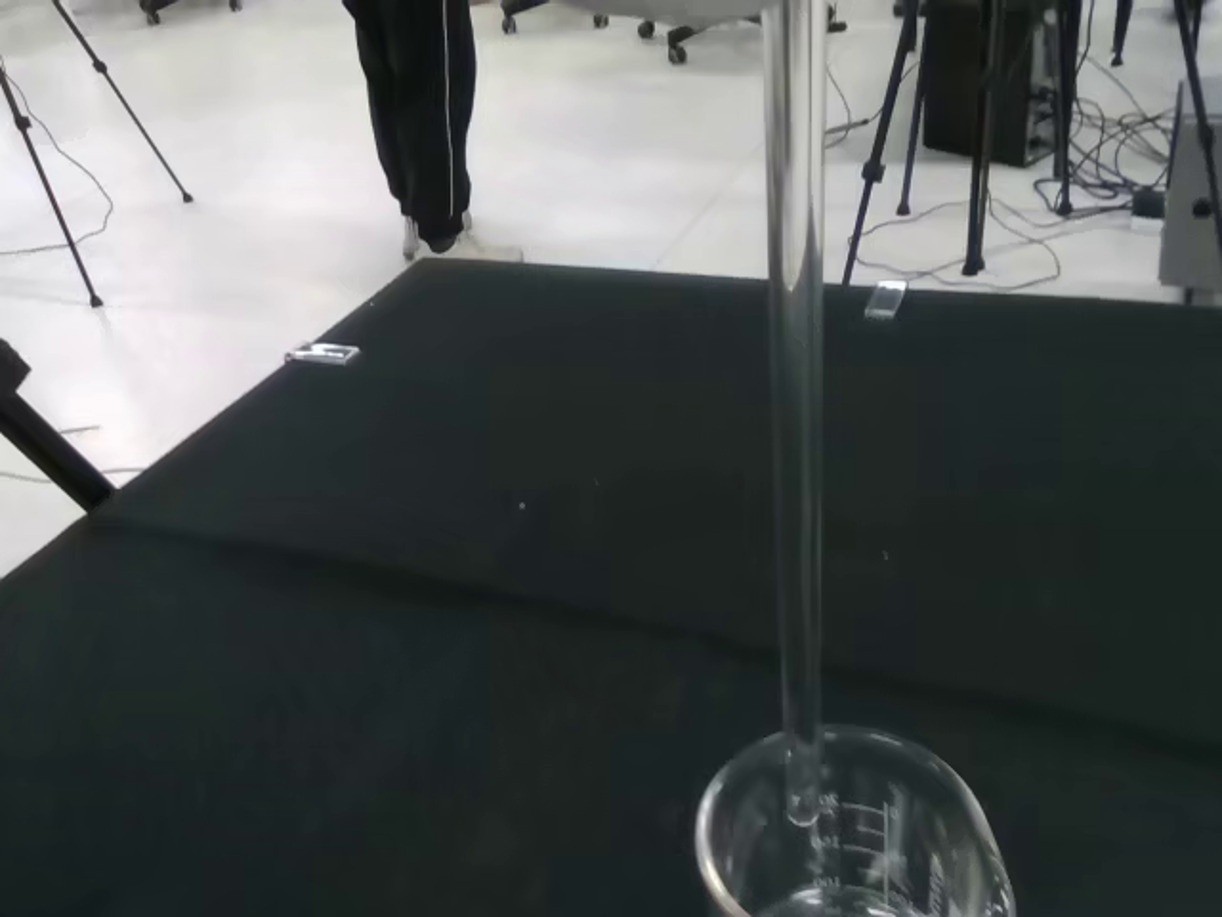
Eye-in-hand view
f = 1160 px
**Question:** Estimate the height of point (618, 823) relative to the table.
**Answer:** It's 0.0 in up.

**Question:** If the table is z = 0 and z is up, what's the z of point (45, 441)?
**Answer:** Its height is 1.2 in.

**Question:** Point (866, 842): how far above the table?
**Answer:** It's 2.6 in up.

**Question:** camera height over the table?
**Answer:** The camera is at 12.8 in.

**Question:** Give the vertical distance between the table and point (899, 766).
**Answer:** Its height is 3.7 in.

